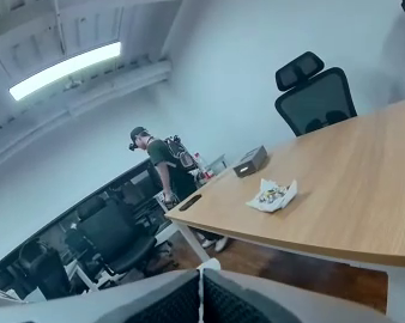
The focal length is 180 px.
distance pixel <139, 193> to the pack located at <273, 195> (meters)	3.03
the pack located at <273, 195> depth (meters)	0.46
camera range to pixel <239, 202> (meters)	0.64
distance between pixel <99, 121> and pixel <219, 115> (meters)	2.10
